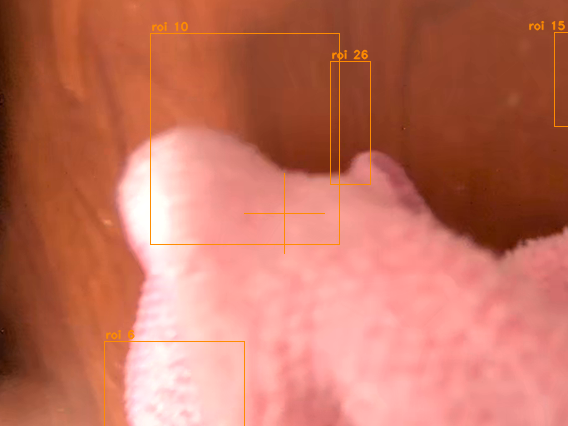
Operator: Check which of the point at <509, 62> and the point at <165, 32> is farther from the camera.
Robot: point at <165, 32>
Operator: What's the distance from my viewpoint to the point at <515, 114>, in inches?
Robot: 3.4
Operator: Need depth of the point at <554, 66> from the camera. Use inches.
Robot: 3.2
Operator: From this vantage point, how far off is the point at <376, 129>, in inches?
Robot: 4.0
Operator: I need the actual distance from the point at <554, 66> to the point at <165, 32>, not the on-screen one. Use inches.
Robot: 3.0
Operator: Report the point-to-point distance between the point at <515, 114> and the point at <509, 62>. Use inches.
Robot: 0.3
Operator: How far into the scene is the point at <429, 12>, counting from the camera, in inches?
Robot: 3.6
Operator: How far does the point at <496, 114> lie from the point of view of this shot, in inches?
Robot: 3.4
